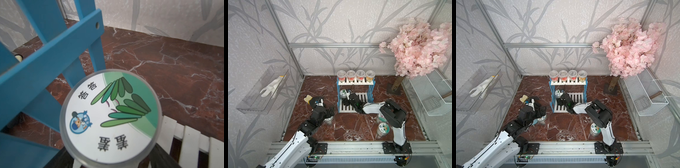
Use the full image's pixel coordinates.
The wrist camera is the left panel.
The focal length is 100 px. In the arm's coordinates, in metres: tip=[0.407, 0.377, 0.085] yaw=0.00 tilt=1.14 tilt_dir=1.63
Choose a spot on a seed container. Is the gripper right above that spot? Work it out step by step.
Seed container: pixel (110, 119)
Spot straight below the gripper: (112, 146)
Error right in the picture ≈ 0.002 m
Error up in the picture ≈ 0.010 m
Picture right, in the arm's axes = (cos(yaw), sin(yaw)) = (cos(0.00), sin(0.00)) = (1.000, 0.000)
Picture up, in the arm's axes = (-sin(yaw), cos(yaw)) = (0.000, 1.000)
Move = error right × picture right + error up × picture up = 0.002 × (1.000, 0.000) + 0.010 × (0.000, 1.000) = (0.002, 0.010) m
Target = tip + move = (0.407, 0.377) + (0.002, 0.010) = (0.409, 0.387) m
Length of the move = √(0.002² + 0.010²) = 0.010 m
Lined up (within 0.02 m)? 0.010 < 0.02, so yes
